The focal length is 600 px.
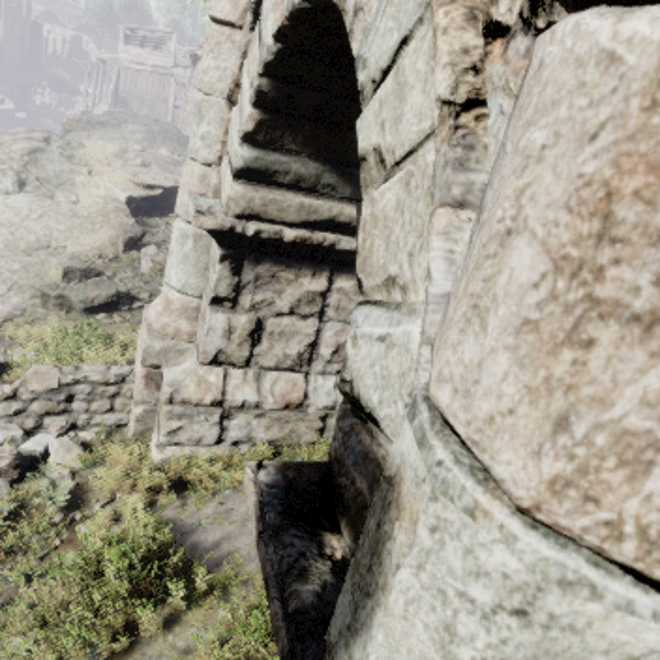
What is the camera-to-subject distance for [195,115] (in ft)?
18.7

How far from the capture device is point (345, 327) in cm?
624

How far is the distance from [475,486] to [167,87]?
61.5m

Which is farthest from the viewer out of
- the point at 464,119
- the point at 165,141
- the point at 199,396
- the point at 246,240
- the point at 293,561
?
the point at 165,141

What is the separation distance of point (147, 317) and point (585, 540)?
6317 mm

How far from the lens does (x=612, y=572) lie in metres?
0.73

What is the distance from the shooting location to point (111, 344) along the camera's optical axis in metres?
8.45

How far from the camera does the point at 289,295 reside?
5.91m

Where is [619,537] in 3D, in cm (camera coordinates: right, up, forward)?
(34, -24, 69)

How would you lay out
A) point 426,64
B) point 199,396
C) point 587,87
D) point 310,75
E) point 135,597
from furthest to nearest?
point 199,396
point 135,597
point 310,75
point 426,64
point 587,87

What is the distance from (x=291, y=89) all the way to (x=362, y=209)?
281 centimetres

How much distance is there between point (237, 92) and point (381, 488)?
4801 mm

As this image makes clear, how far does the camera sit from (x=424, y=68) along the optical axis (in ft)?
5.62

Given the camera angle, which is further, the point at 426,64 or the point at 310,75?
the point at 310,75

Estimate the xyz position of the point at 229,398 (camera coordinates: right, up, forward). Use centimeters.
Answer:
(-96, -65, 601)

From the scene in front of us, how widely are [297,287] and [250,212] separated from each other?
3.14ft

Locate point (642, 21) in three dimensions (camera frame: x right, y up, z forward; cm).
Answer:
(34, 34, 62)

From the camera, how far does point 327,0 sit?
125 inches

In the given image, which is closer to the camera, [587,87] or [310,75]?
[587,87]

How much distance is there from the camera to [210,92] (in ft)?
18.2

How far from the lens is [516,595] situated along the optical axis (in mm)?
783

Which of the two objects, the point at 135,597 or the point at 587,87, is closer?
the point at 587,87

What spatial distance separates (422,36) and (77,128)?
107 feet
